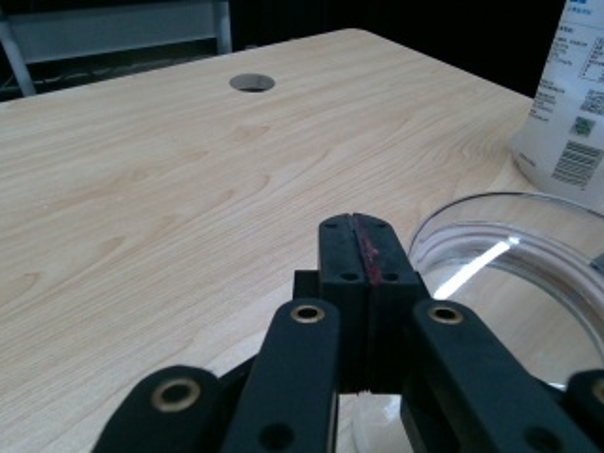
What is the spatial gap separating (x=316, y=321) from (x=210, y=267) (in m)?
0.190

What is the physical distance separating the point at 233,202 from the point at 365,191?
0.332 ft

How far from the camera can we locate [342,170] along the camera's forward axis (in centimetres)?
33.6

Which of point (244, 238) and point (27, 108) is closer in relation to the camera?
point (244, 238)

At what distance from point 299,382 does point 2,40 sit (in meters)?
1.638

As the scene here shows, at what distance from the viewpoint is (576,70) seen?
287mm

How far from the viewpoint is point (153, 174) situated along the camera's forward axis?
0.315 m

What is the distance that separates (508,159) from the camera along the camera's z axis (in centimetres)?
36.6

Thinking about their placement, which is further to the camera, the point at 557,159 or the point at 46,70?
the point at 46,70

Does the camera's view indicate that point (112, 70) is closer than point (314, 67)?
No

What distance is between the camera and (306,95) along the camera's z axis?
432 mm

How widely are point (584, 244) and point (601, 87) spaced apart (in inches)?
8.22

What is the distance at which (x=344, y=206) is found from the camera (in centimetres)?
30.1

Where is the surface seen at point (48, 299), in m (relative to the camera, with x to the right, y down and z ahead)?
(-0.140, 0.040, 0.227)

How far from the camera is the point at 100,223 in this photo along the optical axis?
10.72 inches

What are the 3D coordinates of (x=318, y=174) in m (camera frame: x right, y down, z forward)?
(0.013, -0.042, 0.329)

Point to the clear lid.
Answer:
(561,284)

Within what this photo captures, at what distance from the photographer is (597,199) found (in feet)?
1.030
